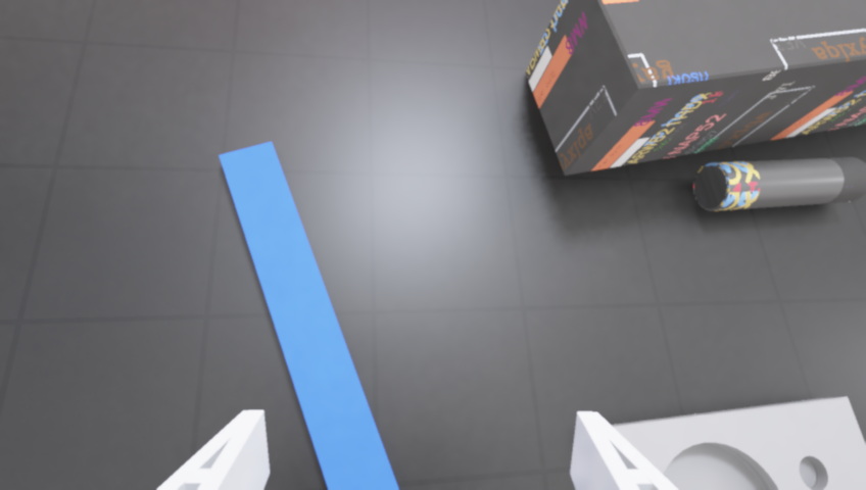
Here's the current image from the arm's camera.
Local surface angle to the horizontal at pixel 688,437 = 0°
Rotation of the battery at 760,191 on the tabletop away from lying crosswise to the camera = 8°
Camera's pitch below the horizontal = 68°
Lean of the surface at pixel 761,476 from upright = 2°
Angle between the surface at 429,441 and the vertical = 90°
